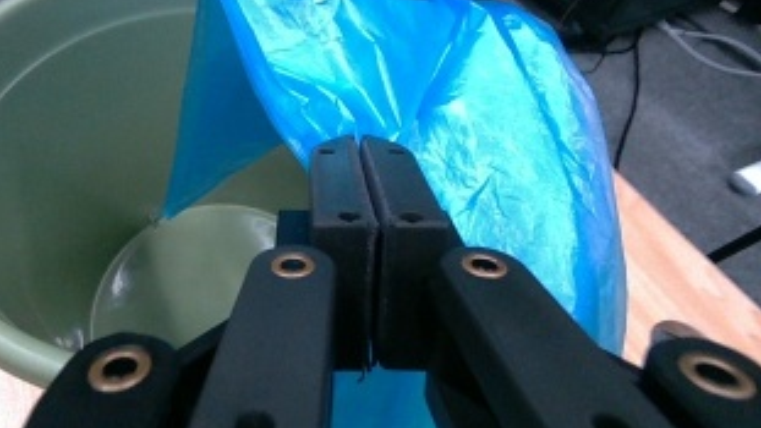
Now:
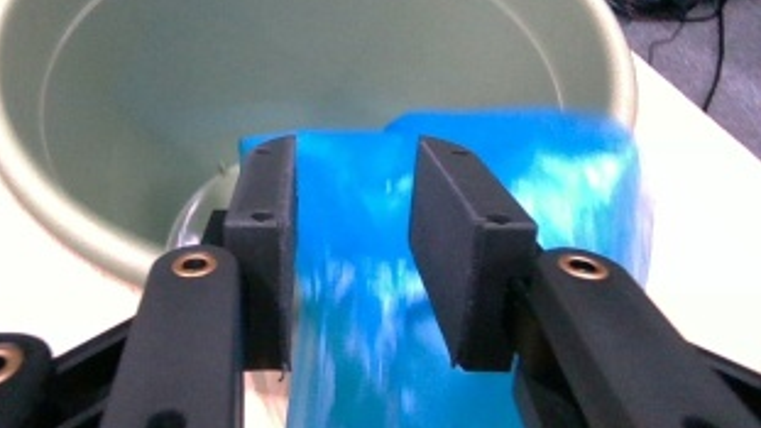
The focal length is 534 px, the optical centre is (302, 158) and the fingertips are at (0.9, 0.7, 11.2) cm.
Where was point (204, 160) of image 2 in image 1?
[130, 216]
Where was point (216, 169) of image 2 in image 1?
[145, 223]
